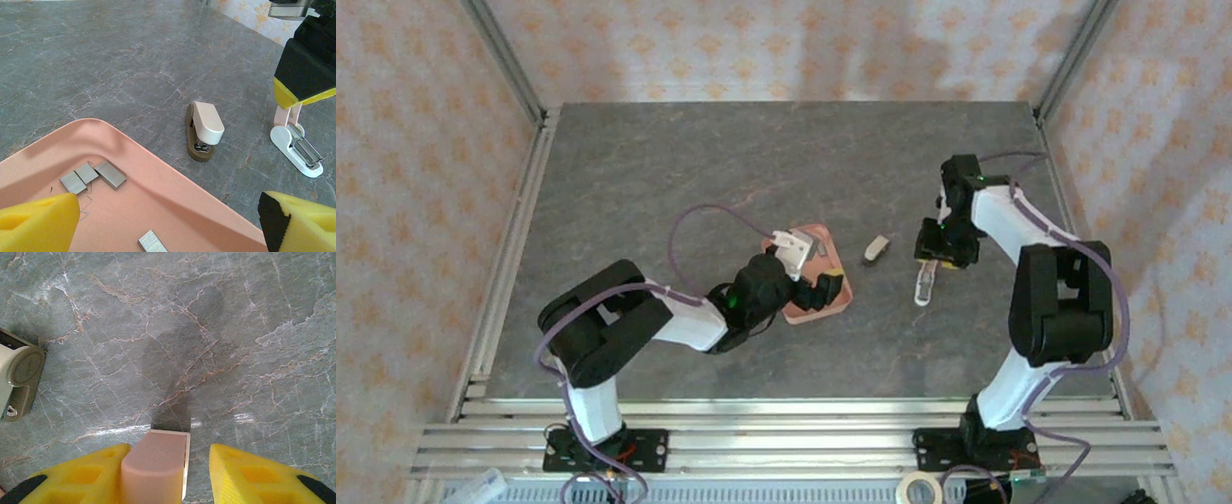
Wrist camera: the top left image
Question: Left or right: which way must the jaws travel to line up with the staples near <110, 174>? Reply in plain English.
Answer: With the gripper as reference, the staples near <110, 174> sits to the left.

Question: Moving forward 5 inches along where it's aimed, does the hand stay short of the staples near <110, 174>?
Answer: No.

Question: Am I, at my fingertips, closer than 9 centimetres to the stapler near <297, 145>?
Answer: No.

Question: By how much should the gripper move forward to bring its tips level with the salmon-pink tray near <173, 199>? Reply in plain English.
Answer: Along the gripper's pointing direction, the salmon-pink tray near <173, 199> lies ahead of the fingertips by 49 millimetres.

